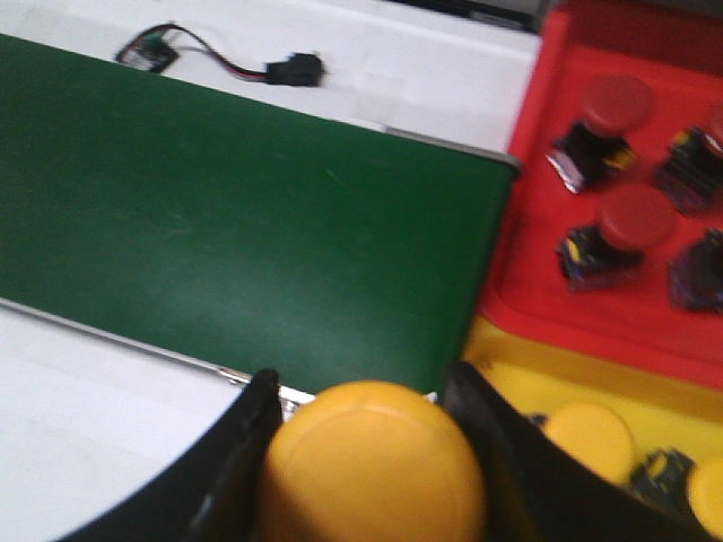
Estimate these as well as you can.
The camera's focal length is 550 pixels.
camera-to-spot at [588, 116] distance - 30.3 cm
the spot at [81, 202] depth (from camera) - 30.0 cm
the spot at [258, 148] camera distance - 30.7 cm
